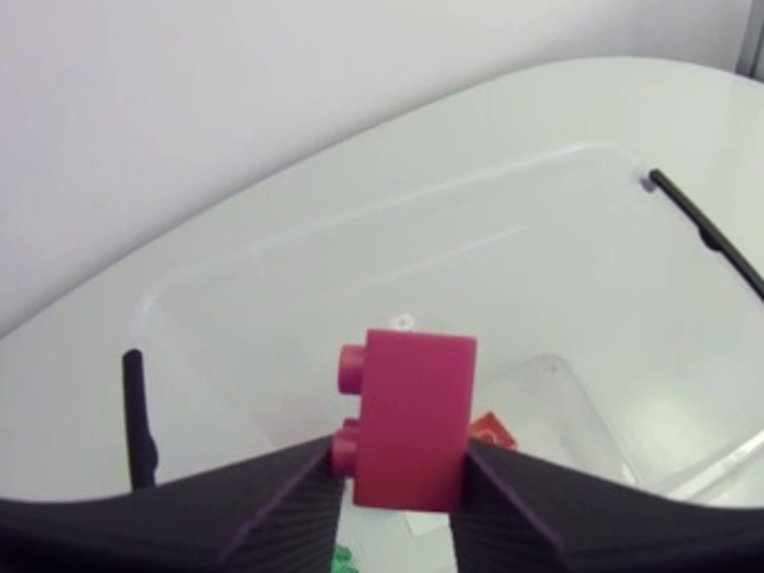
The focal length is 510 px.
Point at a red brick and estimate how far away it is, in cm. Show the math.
Pixel: (413, 413)
Edge pixels: (393, 509), (410, 329)
Size in the image = √((410 - 393)² + (509 - 329)²) = 181 px
Real size ≈ 3.6 cm
Depth = focal length × real size / size in the image = 510 × 3.6 / 181 = 10.1 cm
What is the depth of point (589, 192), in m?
0.28
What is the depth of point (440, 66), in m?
0.61
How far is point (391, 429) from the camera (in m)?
0.10
